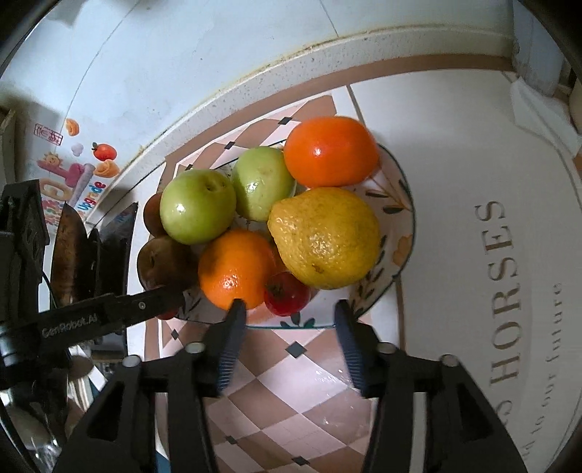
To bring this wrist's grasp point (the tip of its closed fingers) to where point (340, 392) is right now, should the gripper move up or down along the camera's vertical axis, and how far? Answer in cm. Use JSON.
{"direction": "down", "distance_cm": 7.5}

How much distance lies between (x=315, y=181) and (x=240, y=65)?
22.2 cm

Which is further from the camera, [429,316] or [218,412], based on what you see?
[218,412]

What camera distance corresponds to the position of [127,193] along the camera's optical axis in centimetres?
43.2

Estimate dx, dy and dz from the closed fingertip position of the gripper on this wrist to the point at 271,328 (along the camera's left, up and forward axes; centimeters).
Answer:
(1.4, -2.0, 2.1)

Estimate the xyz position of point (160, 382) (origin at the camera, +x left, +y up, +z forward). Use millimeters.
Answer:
(47, -49, 60)

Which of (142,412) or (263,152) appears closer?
(142,412)

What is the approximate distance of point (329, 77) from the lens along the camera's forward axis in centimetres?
21.8

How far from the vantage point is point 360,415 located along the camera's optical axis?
0.430 ft

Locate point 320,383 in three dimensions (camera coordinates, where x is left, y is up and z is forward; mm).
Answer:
(-24, -107, 153)

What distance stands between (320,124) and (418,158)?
0.317 ft

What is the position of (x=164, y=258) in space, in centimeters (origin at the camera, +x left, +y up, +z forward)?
(11.5, -1.1, 18.3)

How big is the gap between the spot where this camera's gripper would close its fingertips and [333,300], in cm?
3.4

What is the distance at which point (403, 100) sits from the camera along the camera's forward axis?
0.559 feet

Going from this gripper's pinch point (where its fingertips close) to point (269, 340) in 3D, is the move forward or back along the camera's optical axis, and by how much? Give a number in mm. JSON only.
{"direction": "forward", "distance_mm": 52}

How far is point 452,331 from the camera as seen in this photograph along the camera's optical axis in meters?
0.118

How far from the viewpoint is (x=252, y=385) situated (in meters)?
0.178

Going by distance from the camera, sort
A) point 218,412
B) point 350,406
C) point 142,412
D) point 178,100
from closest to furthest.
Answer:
1. point 142,412
2. point 350,406
3. point 218,412
4. point 178,100

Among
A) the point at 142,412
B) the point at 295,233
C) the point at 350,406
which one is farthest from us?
the point at 350,406

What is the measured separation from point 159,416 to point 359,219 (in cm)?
38.4

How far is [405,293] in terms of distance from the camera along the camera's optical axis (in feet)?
0.464

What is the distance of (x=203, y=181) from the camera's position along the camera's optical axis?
0.433ft

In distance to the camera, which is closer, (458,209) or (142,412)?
(142,412)

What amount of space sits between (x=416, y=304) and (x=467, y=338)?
1.98 inches

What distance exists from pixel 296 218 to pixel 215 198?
0.057 meters

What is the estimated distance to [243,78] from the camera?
0.230 metres

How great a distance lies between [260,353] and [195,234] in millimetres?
116
